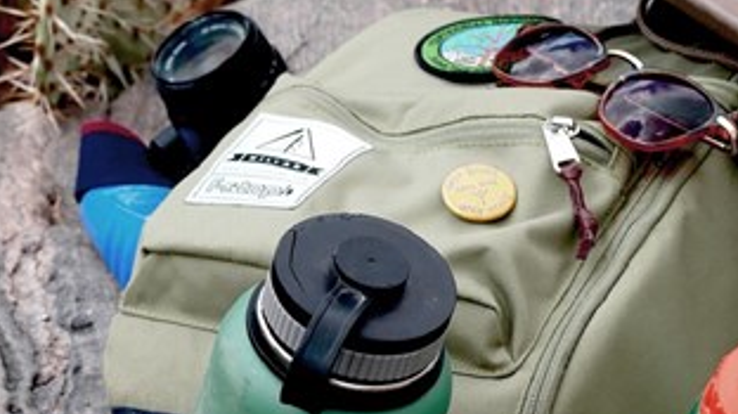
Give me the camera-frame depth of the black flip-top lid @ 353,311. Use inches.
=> About 34.6 inches
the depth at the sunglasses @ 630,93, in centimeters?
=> About 107.4 centimeters
